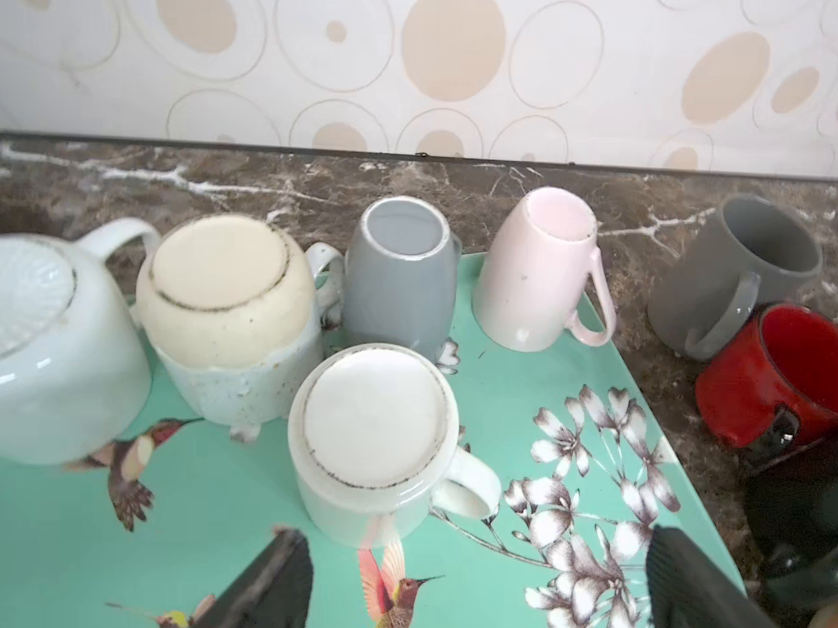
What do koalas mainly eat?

Koalas mainly eat eucalyptus leaves.

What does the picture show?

Several mugs, many of them upside down, sit on and beside a green tray decorated with birds and flowers on a dark marbled counter.

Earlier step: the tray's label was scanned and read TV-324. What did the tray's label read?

The label read TV-324.

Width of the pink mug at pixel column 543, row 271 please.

It measures about 8.9 centimetres.

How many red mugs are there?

One red mug.

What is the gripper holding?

The gripper isn't holding anything.

